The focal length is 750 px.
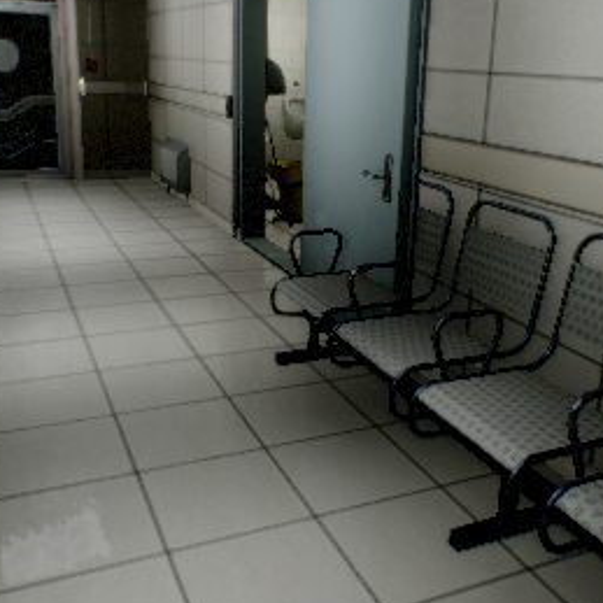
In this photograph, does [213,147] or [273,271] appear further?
[213,147]

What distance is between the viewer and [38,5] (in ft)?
28.1

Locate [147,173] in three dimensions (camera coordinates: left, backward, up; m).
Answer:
(1.92, -9.45, 1.65)

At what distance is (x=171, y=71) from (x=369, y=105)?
5.02m

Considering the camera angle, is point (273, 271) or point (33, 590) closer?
point (33, 590)

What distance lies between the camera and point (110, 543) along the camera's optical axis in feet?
7.95

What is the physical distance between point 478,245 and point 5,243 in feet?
14.2

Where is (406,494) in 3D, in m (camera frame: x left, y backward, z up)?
(-0.38, -2.70, -0.69)

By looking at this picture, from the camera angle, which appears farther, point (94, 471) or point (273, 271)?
point (273, 271)

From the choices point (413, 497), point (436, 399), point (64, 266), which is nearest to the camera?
point (436, 399)

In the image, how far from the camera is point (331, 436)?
3102 millimetres

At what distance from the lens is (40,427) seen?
3.15 m

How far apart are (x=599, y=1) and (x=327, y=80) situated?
76.4 inches

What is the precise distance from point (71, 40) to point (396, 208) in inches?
262

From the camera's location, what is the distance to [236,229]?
20.8 feet

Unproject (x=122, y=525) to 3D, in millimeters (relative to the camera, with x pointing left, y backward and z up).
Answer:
(580, -2517, -723)

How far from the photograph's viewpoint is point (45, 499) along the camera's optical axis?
2654 mm

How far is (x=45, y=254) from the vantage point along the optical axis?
18.9 ft

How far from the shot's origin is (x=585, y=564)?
234 cm

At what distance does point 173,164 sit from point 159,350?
4.19 meters

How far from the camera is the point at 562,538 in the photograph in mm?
2460

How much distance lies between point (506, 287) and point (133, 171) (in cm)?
728

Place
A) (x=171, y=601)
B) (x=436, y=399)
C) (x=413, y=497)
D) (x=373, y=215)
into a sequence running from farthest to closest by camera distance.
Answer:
(x=373, y=215) > (x=413, y=497) > (x=436, y=399) > (x=171, y=601)
